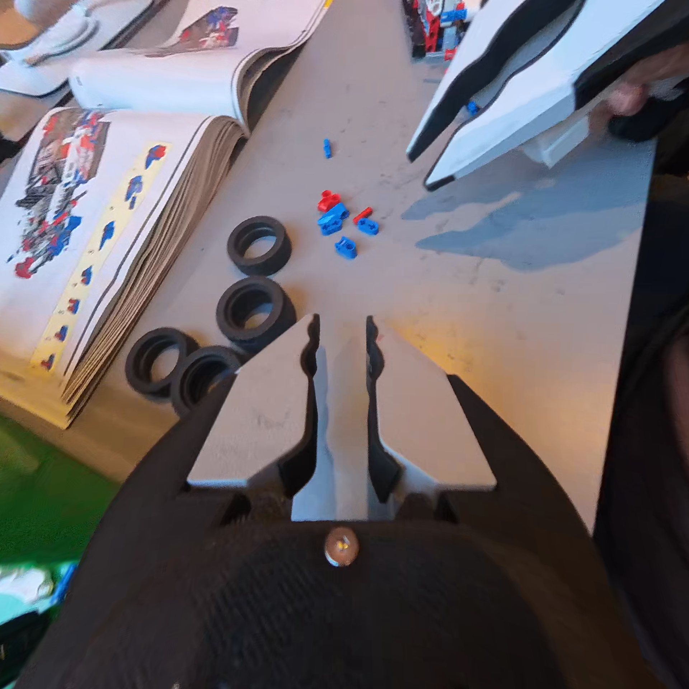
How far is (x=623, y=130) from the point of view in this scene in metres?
0.18

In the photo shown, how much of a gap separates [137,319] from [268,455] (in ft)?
0.64

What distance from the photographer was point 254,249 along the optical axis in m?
0.21

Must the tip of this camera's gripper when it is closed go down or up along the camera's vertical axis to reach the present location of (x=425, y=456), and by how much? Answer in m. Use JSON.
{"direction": "down", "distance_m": 0.042}

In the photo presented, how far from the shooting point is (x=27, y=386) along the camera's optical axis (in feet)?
0.63

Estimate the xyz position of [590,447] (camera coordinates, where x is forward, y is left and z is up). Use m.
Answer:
(0.132, -0.112, -0.047)

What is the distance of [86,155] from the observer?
0.781 ft

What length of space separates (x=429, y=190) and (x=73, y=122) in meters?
0.32

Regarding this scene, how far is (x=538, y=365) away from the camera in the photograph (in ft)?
0.49

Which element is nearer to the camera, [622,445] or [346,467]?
[346,467]

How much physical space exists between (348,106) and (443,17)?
0.285 ft

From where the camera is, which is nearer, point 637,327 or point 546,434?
point 546,434

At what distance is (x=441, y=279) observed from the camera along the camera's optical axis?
17.6 cm

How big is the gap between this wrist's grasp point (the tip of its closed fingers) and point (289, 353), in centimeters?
5.6

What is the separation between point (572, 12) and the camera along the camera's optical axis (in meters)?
0.13

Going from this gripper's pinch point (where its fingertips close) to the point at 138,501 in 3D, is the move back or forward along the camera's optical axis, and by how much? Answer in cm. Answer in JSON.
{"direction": "back", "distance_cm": 9.2}

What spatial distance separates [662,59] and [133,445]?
0.33m

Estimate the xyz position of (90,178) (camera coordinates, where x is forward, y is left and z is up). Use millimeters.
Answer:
(227, 199, 131)

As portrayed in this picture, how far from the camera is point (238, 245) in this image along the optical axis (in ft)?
0.67

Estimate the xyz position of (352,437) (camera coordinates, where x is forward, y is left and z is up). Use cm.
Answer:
(15.2, -0.4, -4.9)

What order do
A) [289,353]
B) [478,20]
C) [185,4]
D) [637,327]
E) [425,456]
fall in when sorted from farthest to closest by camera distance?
[185,4] > [637,327] > [478,20] > [289,353] > [425,456]

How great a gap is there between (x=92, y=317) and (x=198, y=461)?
181mm

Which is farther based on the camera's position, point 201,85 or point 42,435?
point 201,85

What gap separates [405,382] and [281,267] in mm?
143

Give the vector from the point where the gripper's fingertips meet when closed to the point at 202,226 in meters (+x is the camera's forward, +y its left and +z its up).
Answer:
(0.078, 0.112, 0.079)

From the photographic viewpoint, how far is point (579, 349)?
14.8cm

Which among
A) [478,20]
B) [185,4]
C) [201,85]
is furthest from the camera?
[185,4]
